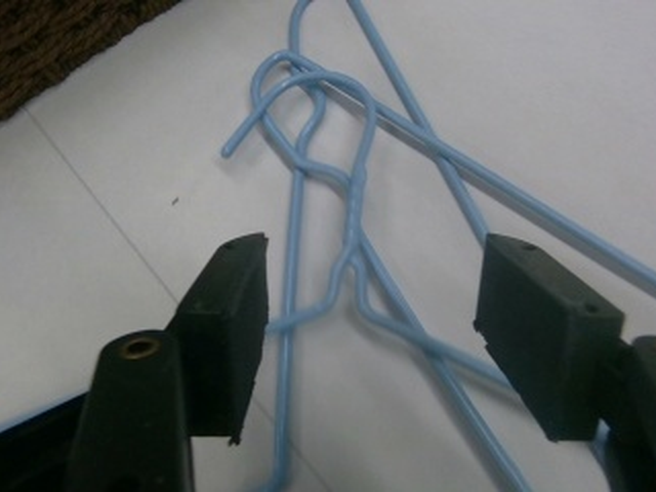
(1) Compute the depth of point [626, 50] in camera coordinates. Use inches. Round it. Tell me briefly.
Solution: The depth of point [626, 50] is 7 in.
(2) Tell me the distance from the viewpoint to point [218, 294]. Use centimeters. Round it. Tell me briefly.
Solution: The estimated depth of point [218, 294] from the camera is 8 cm.
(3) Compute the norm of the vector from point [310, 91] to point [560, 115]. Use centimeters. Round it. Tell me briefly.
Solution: Going straight from point [310, 91] to point [560, 115] covers 10 cm.
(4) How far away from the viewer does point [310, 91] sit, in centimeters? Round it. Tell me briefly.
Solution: The range from the camera to point [310, 91] is 19 cm.
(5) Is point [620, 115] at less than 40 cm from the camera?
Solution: Yes
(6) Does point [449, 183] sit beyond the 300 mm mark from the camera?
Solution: No
